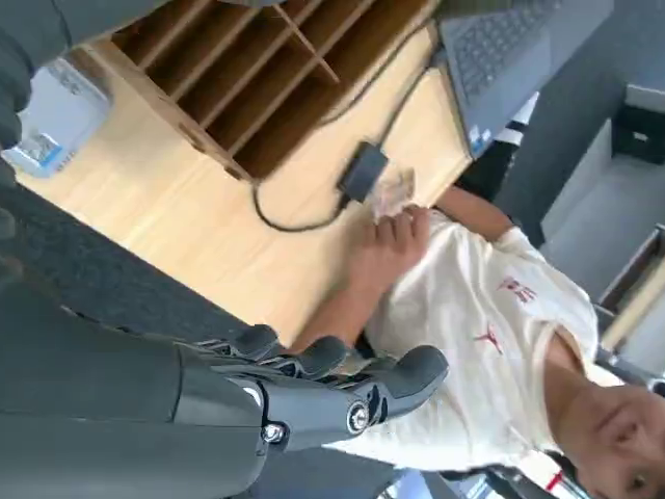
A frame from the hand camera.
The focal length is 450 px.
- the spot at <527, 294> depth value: 88.9 centimeters.
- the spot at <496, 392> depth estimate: 74.4 centimeters.
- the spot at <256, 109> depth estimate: 32.1 centimeters.
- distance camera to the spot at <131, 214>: 41.5 centimeters.
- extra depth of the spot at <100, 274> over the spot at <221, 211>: 73.4 centimeters.
